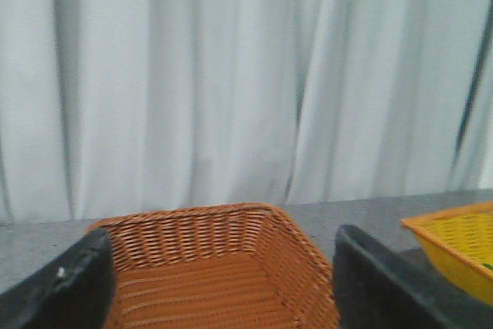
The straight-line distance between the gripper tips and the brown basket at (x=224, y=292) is 36.0 centimeters.
